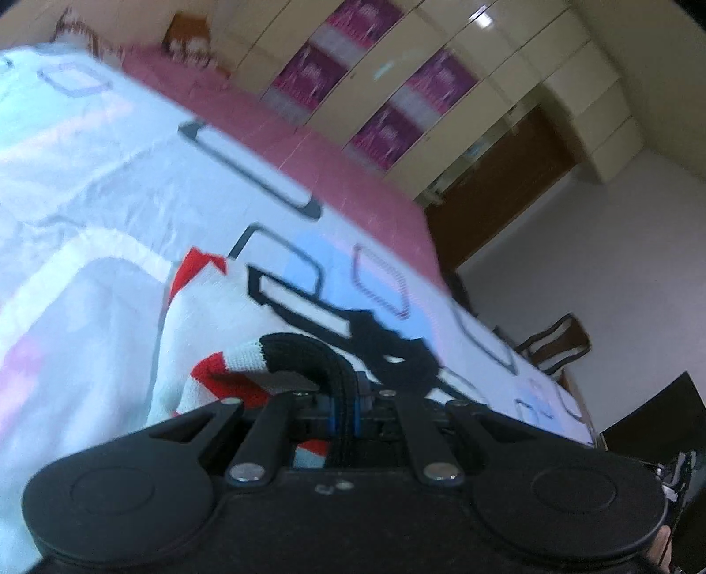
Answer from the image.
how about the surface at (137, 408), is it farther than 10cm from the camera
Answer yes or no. yes
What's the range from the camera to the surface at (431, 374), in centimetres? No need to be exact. 39
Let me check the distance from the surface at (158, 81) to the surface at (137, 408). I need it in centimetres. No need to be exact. 136
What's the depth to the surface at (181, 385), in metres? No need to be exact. 0.17
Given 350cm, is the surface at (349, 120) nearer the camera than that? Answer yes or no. yes
